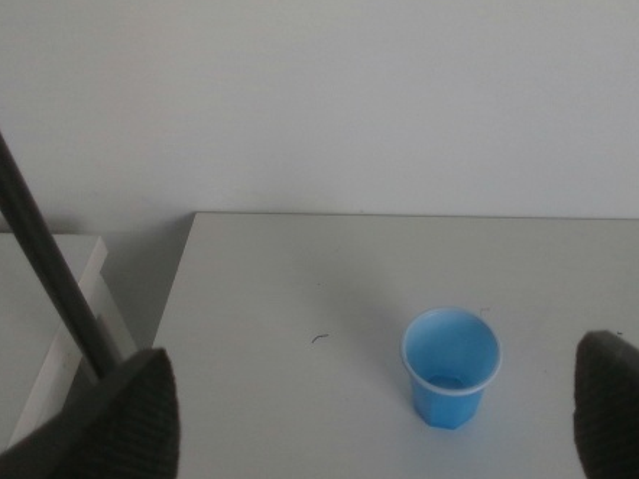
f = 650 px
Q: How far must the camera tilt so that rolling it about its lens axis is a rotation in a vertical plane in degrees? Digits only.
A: 47
